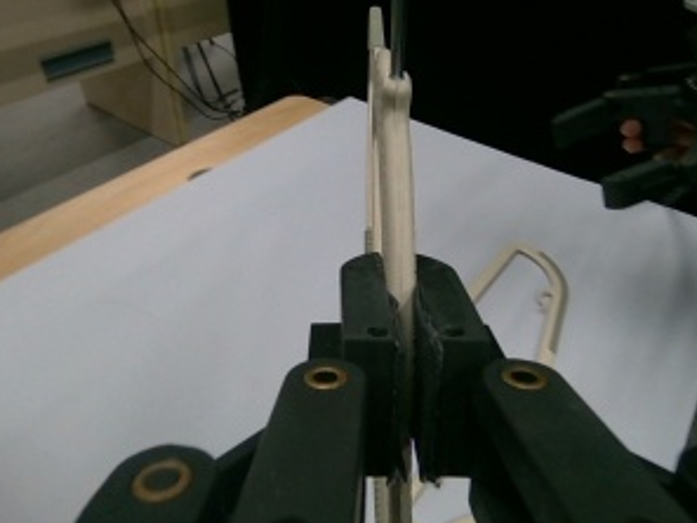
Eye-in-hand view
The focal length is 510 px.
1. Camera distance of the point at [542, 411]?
6.4 centimeters, roughly.
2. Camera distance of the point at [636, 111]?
36.4 centimeters, roughly.
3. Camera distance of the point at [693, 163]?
30.1 centimeters, roughly.
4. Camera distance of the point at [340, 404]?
6.5 centimeters, roughly.
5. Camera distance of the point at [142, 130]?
186.1 centimeters, roughly.
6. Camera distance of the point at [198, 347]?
38.3 centimeters, roughly.
